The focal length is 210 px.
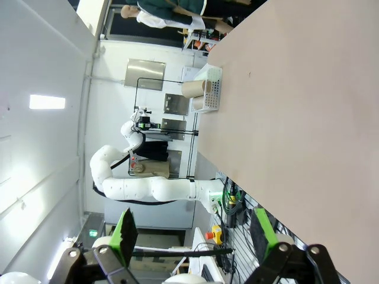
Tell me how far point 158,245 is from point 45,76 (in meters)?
4.522

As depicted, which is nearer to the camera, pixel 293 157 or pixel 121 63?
pixel 293 157

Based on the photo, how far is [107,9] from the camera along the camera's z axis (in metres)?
3.595

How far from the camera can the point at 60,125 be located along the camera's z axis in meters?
2.800

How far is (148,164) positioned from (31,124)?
2562 millimetres

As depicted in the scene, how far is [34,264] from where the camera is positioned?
76.14 inches

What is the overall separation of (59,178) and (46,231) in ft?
2.834

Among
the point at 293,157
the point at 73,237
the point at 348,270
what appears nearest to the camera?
the point at 348,270

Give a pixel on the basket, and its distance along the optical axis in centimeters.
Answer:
(210,89), 89.8 centimeters

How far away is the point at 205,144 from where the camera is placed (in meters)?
1.086

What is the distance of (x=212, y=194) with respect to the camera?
108.0 centimetres

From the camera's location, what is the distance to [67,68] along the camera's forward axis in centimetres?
266.8

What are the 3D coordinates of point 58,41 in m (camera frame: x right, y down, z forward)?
(-1.711, -1.394, 2.148)

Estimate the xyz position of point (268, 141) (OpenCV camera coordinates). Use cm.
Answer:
(19.7, -2.1, 52.1)

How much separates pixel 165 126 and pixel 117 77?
1412 millimetres

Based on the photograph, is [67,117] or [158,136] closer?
[67,117]

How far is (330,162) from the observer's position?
0.309 meters

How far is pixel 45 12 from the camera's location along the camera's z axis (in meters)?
1.590
